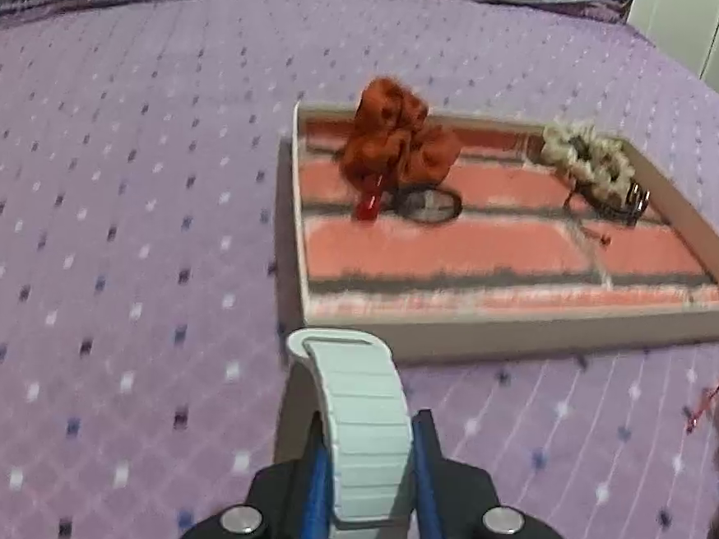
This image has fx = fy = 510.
Which is further into the scene, the orange scrunchie or the white watch? Return JSON.
Answer: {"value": "orange scrunchie"}
To grasp the orange scrunchie, what opening width is needed (cm)? Return JSON.
Answer: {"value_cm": 8.2}
